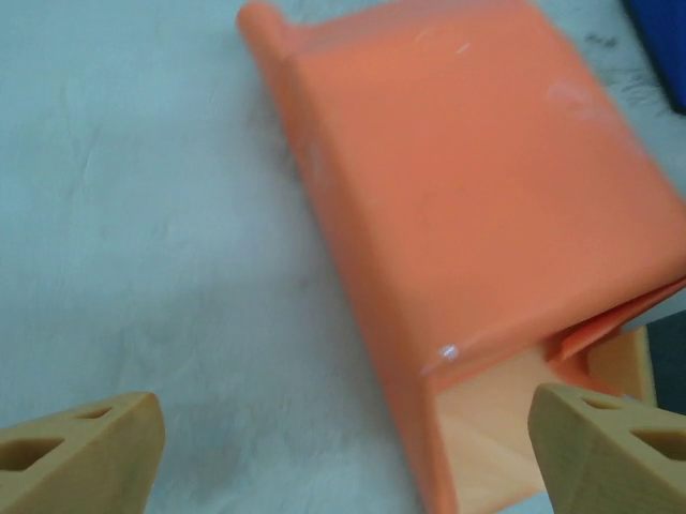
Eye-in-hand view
> Is the paper at pixel (460, 183) located on the left relative to the gripper in this image?
Nope.
> Tell me how far the end effector's fingertips are from the gift box at pixel (498, 423).
14.6 cm from the fingertips.
> Along the direction of approach, how far does the paper at pixel (460, 183) lie ahead of the tips?
The paper at pixel (460, 183) is 10.2 cm ahead.
> Would you say the end effector should go up or down, in its camera view, to point directly at the paper at pixel (460, 183)?
Go up to aim at the paper at pixel (460, 183).
